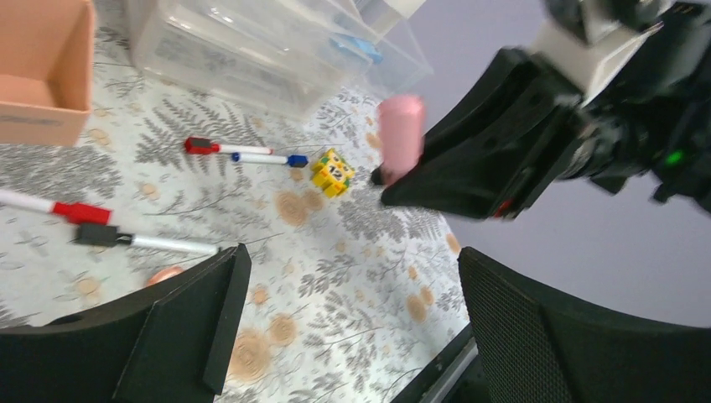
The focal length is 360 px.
from the fingertips, is the blue-capped marker at column 297, row 161 under 500 mm away
Format: JSON
Answer: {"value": true}
